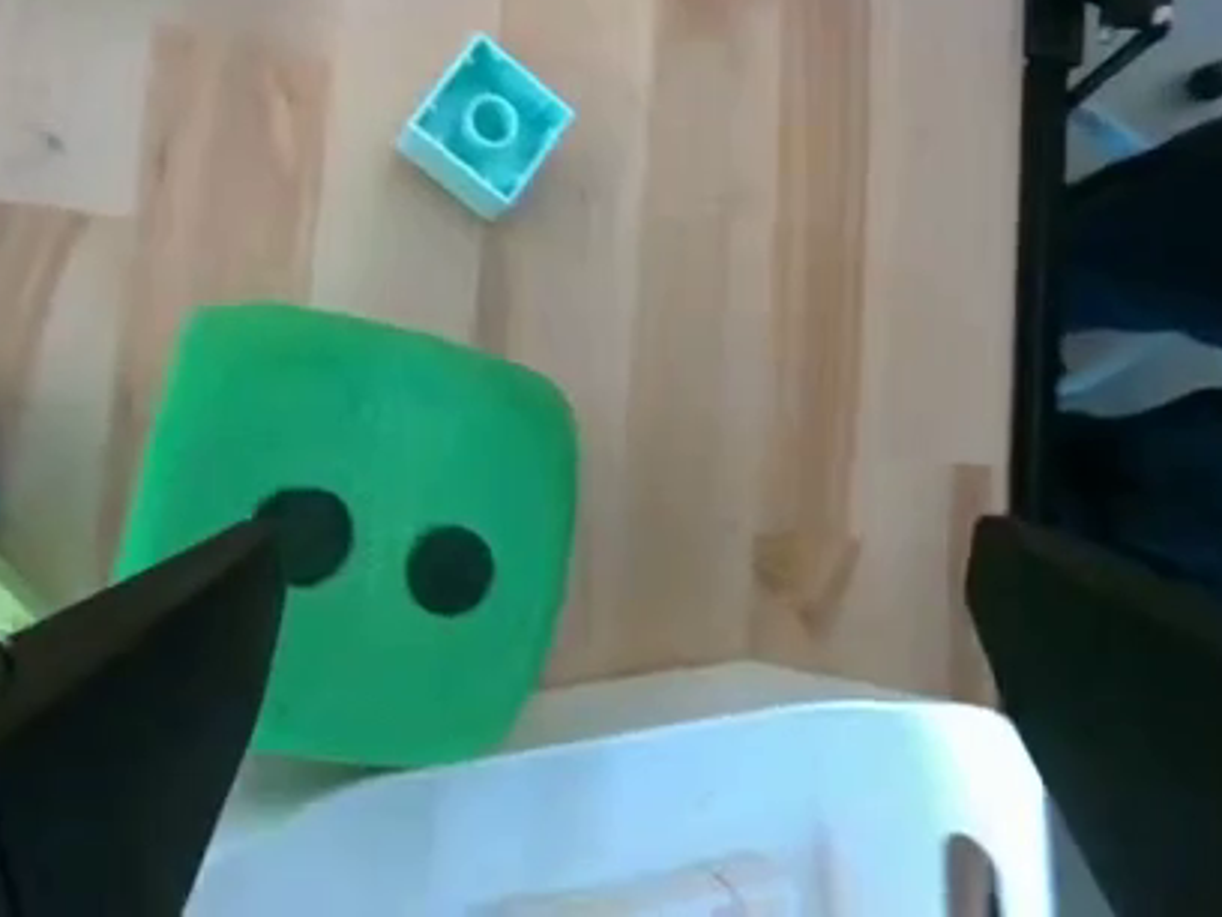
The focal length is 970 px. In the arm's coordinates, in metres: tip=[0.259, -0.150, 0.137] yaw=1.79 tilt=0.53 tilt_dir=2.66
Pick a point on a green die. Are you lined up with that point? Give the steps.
Green die: at (354, 433)
Where the gripper would land: (464, 511)
Gap right in the image ≈ -0.020 m
Gap up in the image ≈ 0.015 m
Image right, in the arm's axes = (cos(yaw), sin(yaw)) = (cos(1.79), sin(1.79)) = (-0.217, 0.976)
Image up, in the arm's axes = (-sin(yaw), cos(yaw)) = (-0.976, -0.217)
Move = gap right · image right + gap up · image up = -0.020 · (-0.217, 0.976) + 0.015 · (-0.976, -0.217) = (-0.010, -0.023) m
Target = tip + move = (0.259, -0.150) + (-0.010, -0.023) = (0.249, -0.173) m
Distance to move = √((-0.010)² + (-0.023)²) = 0.025 m
Lined up (within 0.02 m)? 0.025 ≥ 0.02, so no
